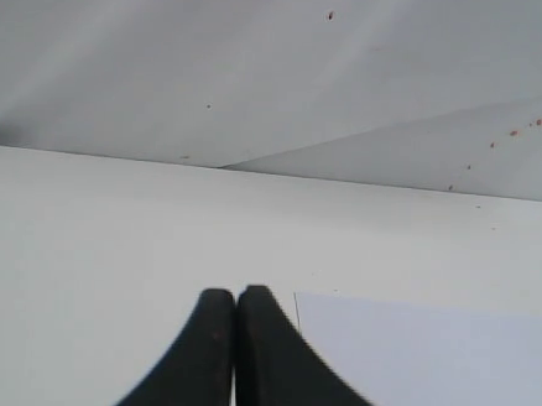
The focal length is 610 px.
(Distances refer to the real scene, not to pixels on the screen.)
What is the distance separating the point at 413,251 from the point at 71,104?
0.405 m

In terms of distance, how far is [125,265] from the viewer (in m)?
0.511

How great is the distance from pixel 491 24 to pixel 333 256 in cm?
29.9

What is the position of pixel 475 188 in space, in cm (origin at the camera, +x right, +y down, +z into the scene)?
(24.9, -1.8, 76.5)

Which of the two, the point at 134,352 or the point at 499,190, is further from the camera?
the point at 499,190

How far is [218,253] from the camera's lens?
0.550 meters

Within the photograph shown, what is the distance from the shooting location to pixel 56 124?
691 mm

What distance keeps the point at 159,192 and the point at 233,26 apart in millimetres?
191

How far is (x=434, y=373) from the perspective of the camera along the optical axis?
0.449 meters

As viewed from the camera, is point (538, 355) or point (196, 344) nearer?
point (196, 344)

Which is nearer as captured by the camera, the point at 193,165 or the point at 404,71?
the point at 404,71

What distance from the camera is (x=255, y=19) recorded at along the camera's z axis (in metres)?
0.631

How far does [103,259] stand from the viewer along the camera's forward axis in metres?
0.513

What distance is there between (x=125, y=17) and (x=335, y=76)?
0.233 meters

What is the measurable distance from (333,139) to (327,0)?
0.163 metres

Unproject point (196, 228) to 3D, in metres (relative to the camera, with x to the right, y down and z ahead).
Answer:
(-0.072, 0.024, 0.583)

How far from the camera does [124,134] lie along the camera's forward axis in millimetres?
702

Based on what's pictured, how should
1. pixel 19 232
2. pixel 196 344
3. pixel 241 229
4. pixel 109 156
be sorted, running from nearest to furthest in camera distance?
pixel 196 344 → pixel 19 232 → pixel 241 229 → pixel 109 156

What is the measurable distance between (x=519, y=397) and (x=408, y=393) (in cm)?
7.9

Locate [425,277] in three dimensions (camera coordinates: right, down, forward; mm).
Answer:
(138, 67, 564)

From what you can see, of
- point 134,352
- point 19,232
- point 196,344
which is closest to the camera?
point 196,344

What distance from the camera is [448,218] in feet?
2.245

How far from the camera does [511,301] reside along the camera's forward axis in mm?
552
